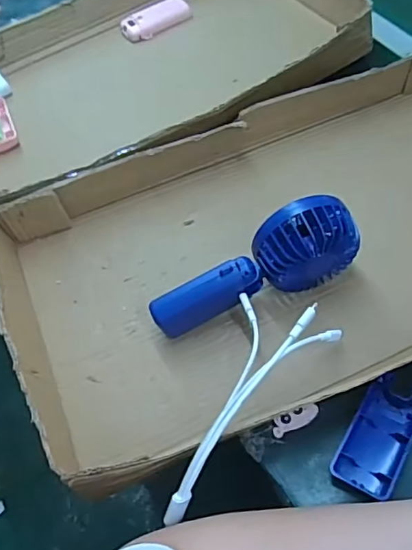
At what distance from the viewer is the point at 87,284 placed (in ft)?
1.71

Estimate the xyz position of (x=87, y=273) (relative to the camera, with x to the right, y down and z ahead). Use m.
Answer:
(-0.111, 0.000, 0.527)

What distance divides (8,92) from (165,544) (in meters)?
0.58

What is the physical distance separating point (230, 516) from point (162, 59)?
0.57 m

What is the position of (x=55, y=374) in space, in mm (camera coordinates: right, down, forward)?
(-127, 86, 472)

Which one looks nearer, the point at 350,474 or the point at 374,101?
the point at 350,474

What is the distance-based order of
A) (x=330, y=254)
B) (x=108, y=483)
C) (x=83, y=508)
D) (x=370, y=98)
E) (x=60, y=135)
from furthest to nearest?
(x=83, y=508)
(x=60, y=135)
(x=370, y=98)
(x=330, y=254)
(x=108, y=483)

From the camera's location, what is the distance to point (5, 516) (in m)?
1.13

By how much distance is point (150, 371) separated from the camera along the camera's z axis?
0.46 m

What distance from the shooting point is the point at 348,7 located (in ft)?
2.10

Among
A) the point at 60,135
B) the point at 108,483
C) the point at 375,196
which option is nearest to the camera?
the point at 108,483

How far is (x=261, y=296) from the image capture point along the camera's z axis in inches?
19.22

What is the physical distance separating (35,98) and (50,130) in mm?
61

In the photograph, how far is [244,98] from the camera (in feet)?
1.84

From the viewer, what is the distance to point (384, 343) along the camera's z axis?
438 millimetres

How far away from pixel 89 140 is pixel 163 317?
11.72 inches

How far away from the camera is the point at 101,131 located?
0.66 meters

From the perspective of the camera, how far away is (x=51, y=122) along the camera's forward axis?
0.67 meters

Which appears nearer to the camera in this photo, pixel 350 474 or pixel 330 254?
pixel 350 474

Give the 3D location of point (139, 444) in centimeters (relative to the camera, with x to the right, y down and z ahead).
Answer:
(-5.1, 13.4, 42.3)

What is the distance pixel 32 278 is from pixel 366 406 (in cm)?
32.7

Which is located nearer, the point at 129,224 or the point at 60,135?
the point at 129,224

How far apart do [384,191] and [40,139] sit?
39.4 centimetres
